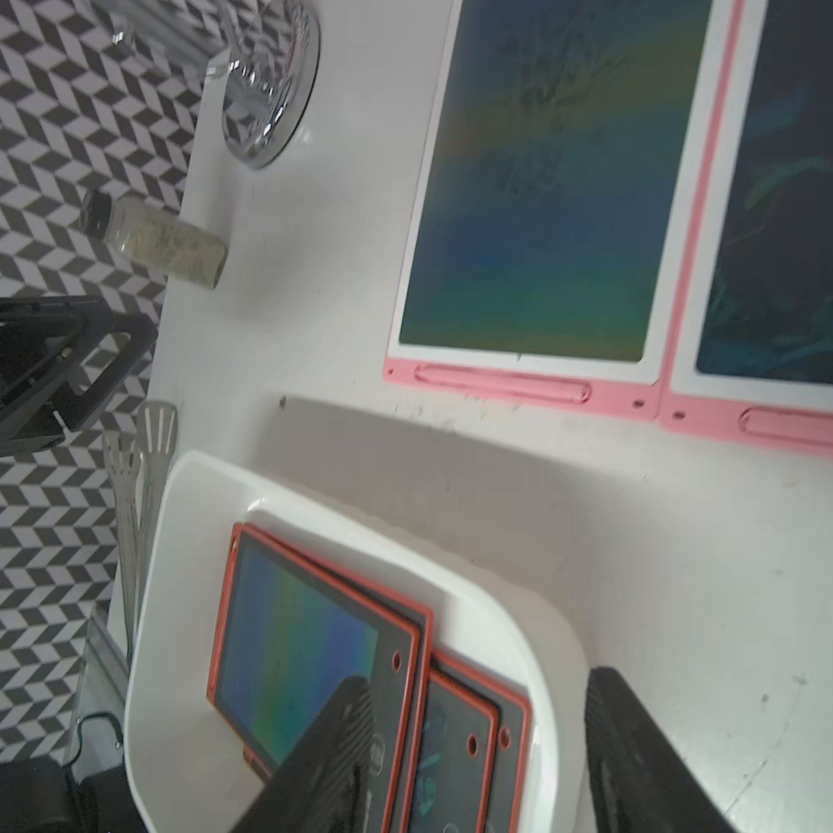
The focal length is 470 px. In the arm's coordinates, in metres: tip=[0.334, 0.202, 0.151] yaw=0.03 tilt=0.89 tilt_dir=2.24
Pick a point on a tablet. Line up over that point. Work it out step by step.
Tablet: at (300, 632)
Going straight down, the gripper lands at: (628, 611)
Offset right in the picture: about -0.214 m
Offset up in the picture: about -0.031 m
Picture right, in the arm's axes = (cos(yaw), sin(yaw)) = (cos(0.03), sin(0.03)) = (1.000, 0.030)
Picture up, in the arm's axes = (-sin(yaw), cos(yaw)) = (-0.030, 1.000)
Move = offset right * picture right + offset up * picture up = -0.214 * (1.000, 0.030) + (-0.031) * (-0.030, 1.000) = (-0.213, -0.037) m
Goal = tip + move = (0.334, 0.202) + (-0.213, -0.037) = (0.121, 0.165) m
Length of the move = sqrt((-0.213)^2 + (-0.037)^2) = 0.216 m
Lined up already (within 0.02 m)? 0.216 >= 0.02, so no
